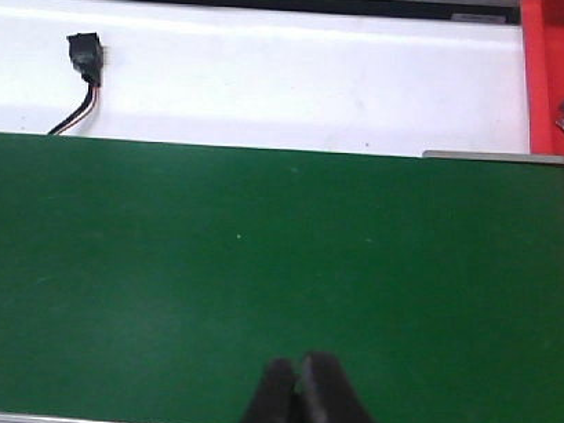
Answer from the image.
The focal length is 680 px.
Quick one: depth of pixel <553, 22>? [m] About 0.481 m
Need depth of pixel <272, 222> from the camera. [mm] About 334 mm
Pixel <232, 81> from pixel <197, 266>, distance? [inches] About 7.4 in
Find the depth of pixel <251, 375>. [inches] About 11.7 in
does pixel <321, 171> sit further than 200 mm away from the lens Yes
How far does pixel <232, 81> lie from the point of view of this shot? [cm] About 47.2 cm
